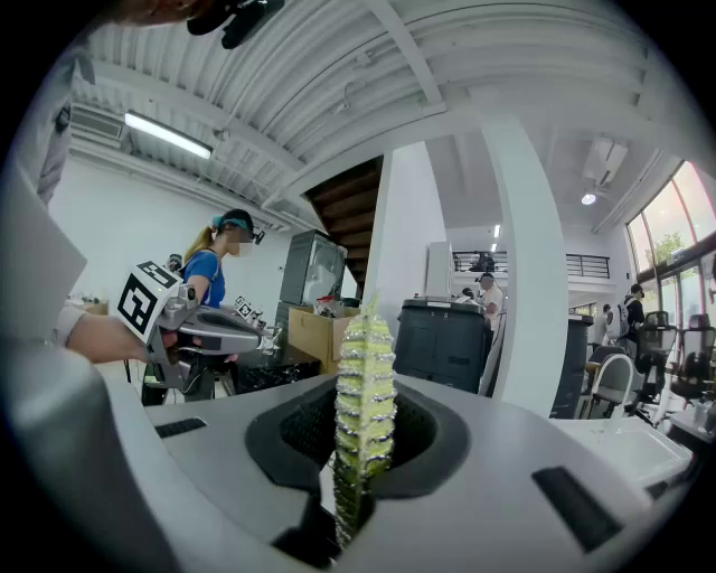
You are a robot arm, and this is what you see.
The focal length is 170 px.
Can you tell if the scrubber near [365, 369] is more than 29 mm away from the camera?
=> Yes.
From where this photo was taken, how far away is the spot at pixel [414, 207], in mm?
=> Approximately 1808 mm.
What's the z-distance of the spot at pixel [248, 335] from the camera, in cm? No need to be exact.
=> Its depth is about 20 cm.
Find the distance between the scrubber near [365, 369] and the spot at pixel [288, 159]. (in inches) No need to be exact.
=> Roughly 96 in.
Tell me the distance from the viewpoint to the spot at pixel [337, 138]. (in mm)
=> Estimated at 1475 mm.
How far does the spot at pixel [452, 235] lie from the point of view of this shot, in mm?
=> It's about 5096 mm away.
